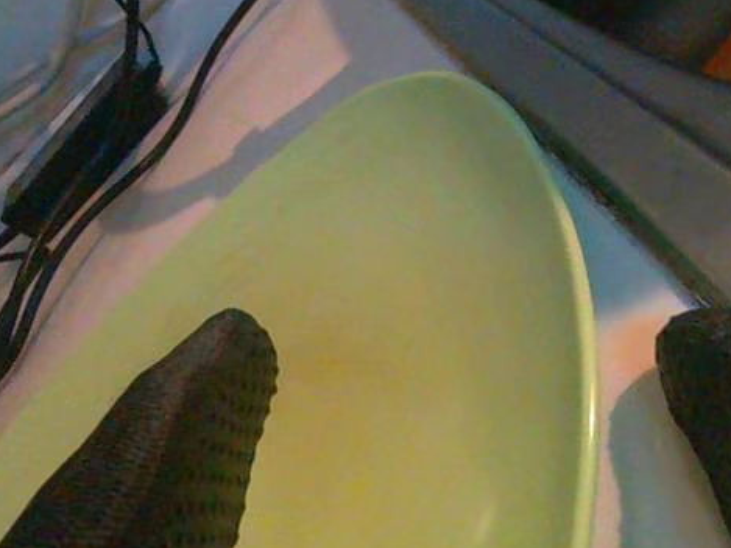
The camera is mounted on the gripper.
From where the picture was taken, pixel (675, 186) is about 123 mm away.
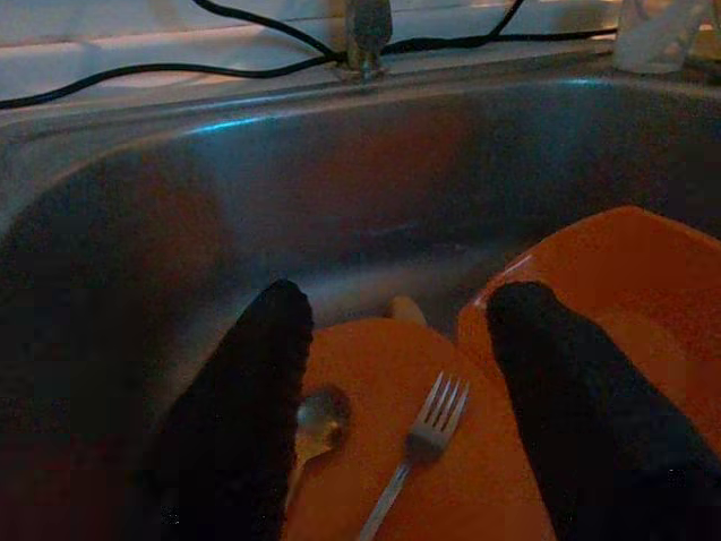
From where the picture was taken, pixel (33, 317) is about 196 mm away.
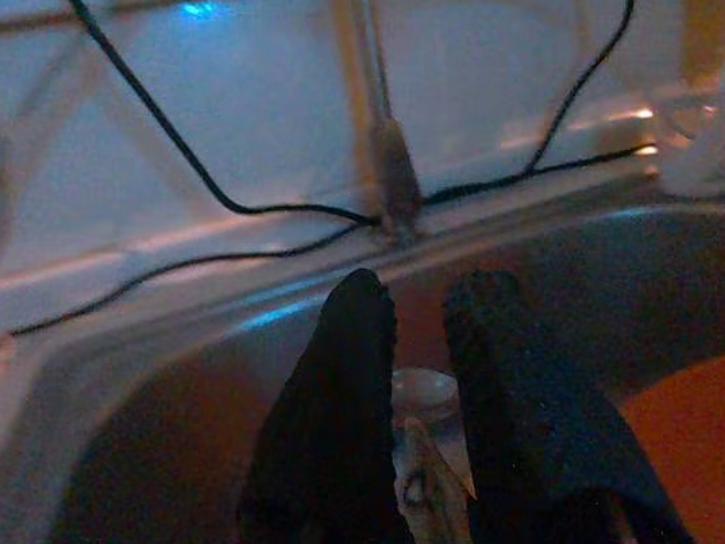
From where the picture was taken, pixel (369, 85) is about 395 mm away.
